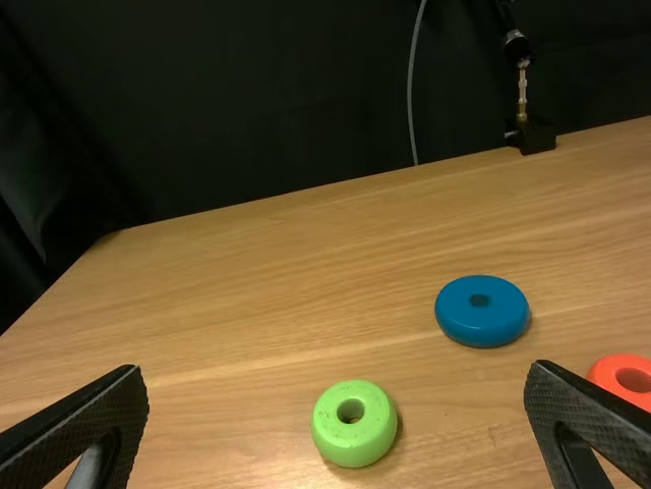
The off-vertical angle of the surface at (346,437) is 86°.
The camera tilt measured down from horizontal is 29°.
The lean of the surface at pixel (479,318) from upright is 87°.
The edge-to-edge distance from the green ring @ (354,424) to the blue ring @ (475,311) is 3 inches.
